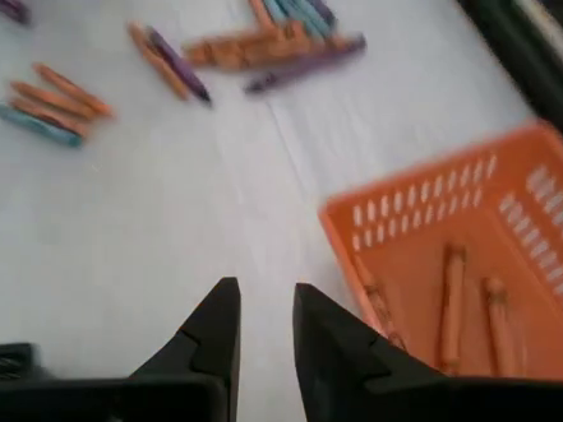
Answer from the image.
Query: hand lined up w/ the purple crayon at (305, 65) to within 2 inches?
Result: No.
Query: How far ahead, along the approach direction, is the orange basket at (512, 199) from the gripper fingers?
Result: 0.112 meters.
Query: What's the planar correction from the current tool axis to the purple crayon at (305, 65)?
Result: 0.044 meters right, then 0.063 meters up.
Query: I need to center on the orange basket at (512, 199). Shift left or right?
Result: Right.
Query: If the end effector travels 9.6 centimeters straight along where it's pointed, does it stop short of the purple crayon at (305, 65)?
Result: Yes.
